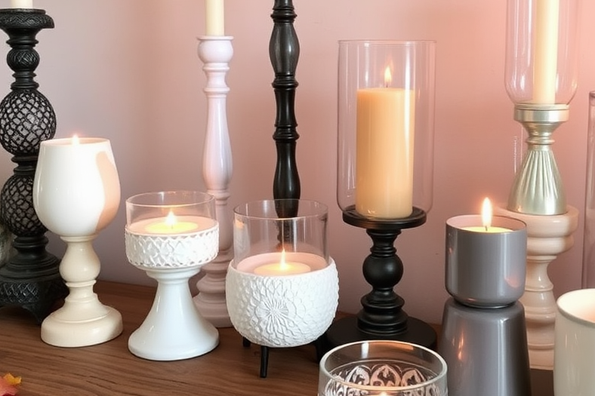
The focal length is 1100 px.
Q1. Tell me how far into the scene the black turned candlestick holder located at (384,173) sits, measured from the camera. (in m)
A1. Looks like 1.033 metres.

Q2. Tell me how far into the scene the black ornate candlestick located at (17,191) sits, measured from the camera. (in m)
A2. Somewhere near 1.239 metres.

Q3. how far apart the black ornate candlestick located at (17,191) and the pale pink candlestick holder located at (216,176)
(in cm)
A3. Roughly 23.0 centimetres in a straight line.

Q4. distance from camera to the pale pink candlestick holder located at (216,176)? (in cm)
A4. Depth: 121.2 centimetres.

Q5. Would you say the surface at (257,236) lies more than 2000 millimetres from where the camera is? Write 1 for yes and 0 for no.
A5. 0

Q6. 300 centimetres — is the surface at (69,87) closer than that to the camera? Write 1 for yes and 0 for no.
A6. 1

